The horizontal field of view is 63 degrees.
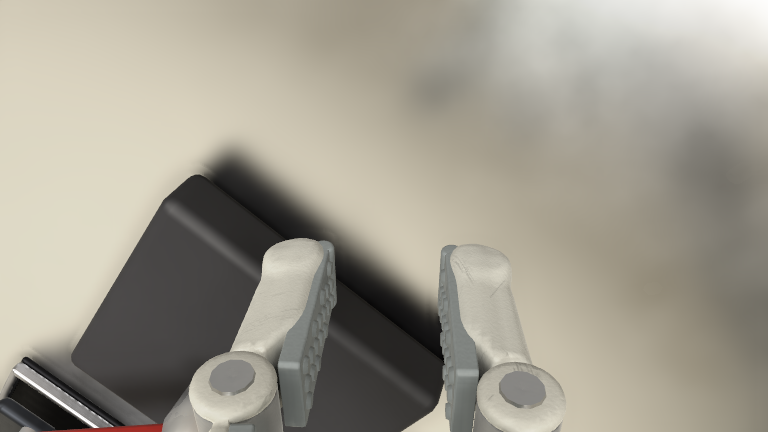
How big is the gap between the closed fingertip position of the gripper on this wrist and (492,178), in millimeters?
57

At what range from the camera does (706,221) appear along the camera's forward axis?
15.0 centimetres

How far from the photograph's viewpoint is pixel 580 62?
0.456 feet

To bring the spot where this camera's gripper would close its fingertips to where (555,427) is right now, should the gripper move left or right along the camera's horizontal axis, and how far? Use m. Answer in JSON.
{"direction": "right", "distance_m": 0.024}

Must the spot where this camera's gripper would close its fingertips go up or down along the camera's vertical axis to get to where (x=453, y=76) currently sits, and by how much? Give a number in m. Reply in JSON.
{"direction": "up", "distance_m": 0.051}

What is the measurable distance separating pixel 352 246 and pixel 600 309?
72mm

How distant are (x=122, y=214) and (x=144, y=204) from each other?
1.1 centimetres

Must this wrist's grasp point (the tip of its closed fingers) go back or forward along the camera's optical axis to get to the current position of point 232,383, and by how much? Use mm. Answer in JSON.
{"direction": "back", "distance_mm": 27}

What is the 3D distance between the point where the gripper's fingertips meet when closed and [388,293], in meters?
0.07

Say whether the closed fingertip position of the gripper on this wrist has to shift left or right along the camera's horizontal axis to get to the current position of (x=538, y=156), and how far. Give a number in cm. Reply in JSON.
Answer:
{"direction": "right", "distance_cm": 3.8}

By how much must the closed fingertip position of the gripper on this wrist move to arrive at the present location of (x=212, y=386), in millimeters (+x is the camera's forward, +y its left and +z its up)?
(-28, 25, -7)

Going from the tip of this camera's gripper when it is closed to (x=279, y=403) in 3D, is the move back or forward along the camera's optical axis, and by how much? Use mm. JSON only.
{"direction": "back", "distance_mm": 21}

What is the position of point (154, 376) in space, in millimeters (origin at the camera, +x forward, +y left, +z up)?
(217, 79, -55)

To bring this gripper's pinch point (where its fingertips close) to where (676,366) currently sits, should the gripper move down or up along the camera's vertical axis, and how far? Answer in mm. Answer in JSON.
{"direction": "down", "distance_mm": 24}

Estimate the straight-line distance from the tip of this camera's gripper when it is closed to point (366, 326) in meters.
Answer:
0.07

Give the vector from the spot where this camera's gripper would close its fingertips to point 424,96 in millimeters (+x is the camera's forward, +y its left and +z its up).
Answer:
(35, -10, 47)

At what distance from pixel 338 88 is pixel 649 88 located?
0.07 meters

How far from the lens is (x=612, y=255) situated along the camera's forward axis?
162mm

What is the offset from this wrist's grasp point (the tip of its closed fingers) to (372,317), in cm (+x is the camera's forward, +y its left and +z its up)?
(7.2, 0.4, -1.3)

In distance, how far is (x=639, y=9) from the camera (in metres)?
0.13
